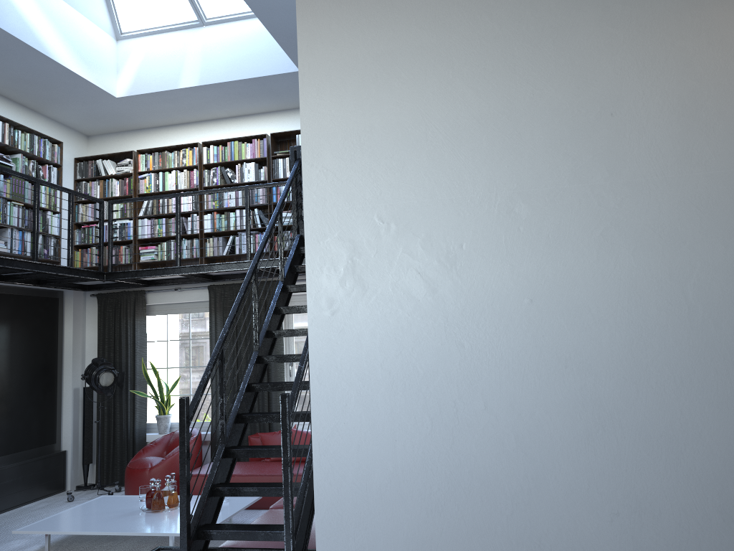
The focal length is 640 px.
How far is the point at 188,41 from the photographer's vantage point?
722cm

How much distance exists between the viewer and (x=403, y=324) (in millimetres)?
2680

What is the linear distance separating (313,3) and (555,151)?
131 cm

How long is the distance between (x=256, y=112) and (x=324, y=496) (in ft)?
20.2

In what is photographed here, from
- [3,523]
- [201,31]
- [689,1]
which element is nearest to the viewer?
[689,1]

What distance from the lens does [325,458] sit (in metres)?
2.68

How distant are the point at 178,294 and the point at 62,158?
2.12 metres

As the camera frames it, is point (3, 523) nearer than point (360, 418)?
No

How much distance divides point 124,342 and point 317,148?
5.99 m

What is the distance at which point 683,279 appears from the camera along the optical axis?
2.46 meters

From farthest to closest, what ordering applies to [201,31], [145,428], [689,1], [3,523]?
[145,428]
[201,31]
[3,523]
[689,1]

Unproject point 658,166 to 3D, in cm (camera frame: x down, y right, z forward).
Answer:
(-33, 116, 254)

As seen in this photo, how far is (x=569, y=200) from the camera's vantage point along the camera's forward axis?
2598mm

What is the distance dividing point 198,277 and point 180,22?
115 inches

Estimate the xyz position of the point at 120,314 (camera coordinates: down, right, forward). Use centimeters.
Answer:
(82, -311, 803)

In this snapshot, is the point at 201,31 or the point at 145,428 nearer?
the point at 201,31

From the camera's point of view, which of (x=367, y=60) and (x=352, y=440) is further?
(x=367, y=60)

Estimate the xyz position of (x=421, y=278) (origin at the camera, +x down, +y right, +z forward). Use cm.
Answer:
(12, 23, 269)

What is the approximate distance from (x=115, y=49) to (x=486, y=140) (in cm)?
609

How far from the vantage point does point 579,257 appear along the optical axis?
256cm

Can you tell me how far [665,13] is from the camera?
8.56 feet

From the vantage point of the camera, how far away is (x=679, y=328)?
244 cm

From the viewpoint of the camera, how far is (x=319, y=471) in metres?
2.68
